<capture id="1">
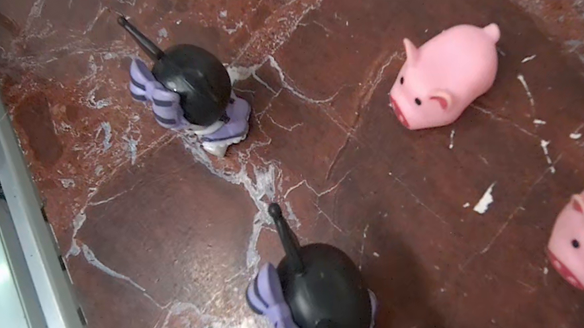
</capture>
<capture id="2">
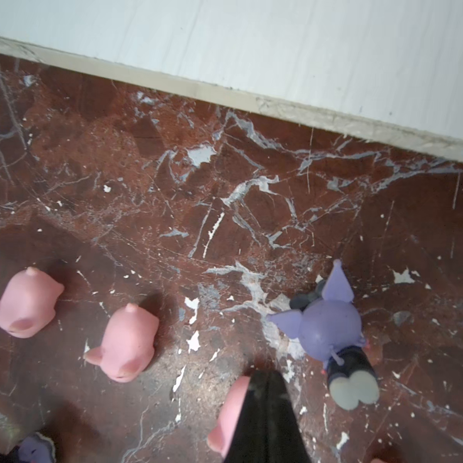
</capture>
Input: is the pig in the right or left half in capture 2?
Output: Left
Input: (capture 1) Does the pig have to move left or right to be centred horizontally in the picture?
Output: Left
